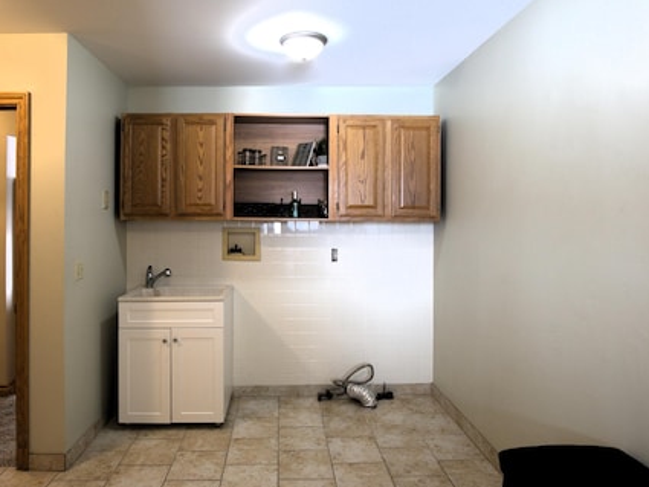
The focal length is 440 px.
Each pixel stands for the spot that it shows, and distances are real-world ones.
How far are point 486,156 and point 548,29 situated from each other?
885mm

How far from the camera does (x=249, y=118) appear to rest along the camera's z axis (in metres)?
3.61

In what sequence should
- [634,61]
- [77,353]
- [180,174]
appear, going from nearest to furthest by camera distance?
1. [634,61]
2. [77,353]
3. [180,174]

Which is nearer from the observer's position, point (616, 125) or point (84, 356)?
point (616, 125)

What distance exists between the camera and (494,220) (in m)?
2.85

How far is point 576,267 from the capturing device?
2087mm

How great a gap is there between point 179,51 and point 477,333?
111 inches

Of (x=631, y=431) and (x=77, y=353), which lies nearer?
(x=631, y=431)

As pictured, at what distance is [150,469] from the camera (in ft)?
8.93

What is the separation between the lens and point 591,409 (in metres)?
2.00

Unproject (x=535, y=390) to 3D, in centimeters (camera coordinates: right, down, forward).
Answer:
(109, 76, 243)

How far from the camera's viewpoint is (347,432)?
327cm

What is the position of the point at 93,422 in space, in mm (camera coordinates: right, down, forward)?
(-1640, 1257, 3070)

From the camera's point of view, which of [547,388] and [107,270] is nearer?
[547,388]

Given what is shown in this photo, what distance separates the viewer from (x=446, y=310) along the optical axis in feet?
12.1

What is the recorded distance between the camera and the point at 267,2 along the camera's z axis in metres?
2.22

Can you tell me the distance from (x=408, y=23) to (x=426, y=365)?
282 cm

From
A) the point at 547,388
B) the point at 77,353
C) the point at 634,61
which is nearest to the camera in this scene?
the point at 634,61

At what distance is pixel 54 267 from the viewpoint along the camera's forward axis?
2.58 metres

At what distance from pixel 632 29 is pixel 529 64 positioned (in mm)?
716

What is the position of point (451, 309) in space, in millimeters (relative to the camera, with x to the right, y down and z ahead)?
(986, 507, 3585)

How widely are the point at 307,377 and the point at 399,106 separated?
8.27ft

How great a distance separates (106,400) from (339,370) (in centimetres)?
190
